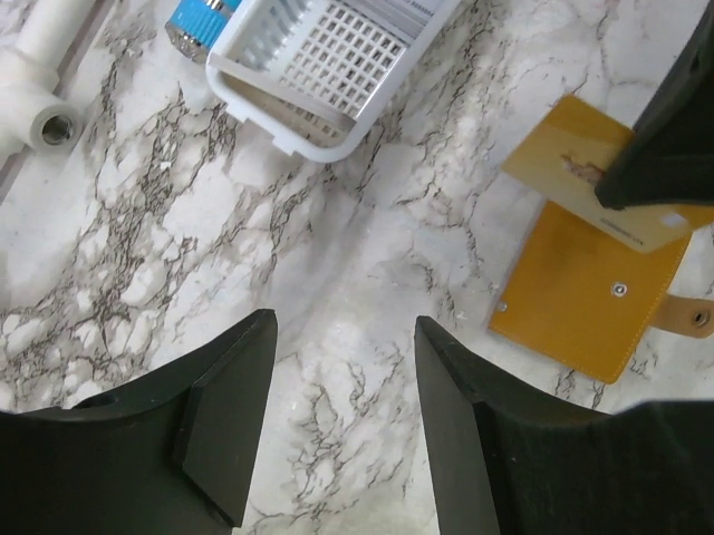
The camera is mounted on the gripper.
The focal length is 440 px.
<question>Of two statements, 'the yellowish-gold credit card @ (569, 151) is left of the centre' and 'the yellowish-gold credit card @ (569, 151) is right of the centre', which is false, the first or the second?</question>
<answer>The first.</answer>
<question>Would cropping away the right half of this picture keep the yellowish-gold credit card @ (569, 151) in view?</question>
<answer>No.</answer>
